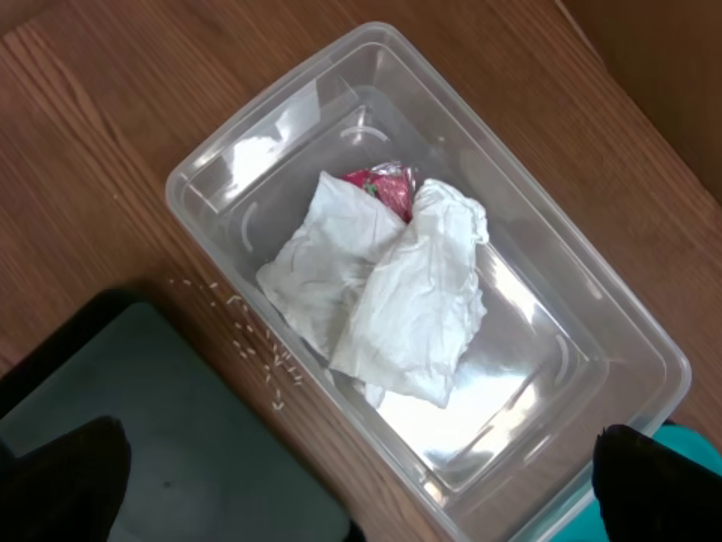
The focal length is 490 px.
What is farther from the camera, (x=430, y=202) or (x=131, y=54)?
(x=131, y=54)

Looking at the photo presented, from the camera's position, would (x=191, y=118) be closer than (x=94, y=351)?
No

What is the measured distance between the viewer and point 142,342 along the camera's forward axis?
381 mm

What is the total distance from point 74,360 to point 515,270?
1.174ft

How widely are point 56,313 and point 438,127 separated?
1.072ft

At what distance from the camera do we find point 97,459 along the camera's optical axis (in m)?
0.09

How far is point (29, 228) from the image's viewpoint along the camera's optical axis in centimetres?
38.7

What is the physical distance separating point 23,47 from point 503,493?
1.763 feet

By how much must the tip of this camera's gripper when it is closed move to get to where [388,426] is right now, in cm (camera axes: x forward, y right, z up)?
(29.3, 2.2, -9.0)

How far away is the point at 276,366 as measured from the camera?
0.39 metres

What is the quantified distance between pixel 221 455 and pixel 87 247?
0.20 meters

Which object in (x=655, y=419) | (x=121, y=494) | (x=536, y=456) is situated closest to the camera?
(x=121, y=494)

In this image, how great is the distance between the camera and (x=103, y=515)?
87 mm

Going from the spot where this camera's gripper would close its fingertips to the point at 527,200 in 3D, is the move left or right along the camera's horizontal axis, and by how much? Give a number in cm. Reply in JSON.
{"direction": "right", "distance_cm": 11.2}

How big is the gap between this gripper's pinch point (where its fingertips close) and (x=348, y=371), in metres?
0.24

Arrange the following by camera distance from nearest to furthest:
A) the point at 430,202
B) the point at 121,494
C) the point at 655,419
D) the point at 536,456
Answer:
1. the point at 121,494
2. the point at 655,419
3. the point at 430,202
4. the point at 536,456

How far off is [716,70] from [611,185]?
4.39 inches

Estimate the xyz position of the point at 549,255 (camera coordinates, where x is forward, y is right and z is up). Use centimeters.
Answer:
(36.1, 14.0, 1.2)

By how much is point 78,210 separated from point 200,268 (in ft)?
0.35

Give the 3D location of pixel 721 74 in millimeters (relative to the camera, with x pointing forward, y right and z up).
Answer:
(364, 273, 149)

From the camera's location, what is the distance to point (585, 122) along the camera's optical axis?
43.4 centimetres

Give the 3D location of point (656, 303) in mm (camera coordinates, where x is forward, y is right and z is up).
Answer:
(420, 257, -28)

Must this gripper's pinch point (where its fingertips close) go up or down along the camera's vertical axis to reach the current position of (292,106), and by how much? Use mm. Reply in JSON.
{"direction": "up", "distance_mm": 144}

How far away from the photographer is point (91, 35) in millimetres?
409

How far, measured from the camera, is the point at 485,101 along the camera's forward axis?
1.407 feet

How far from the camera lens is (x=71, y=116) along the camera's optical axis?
39.9cm

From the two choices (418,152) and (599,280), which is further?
(418,152)
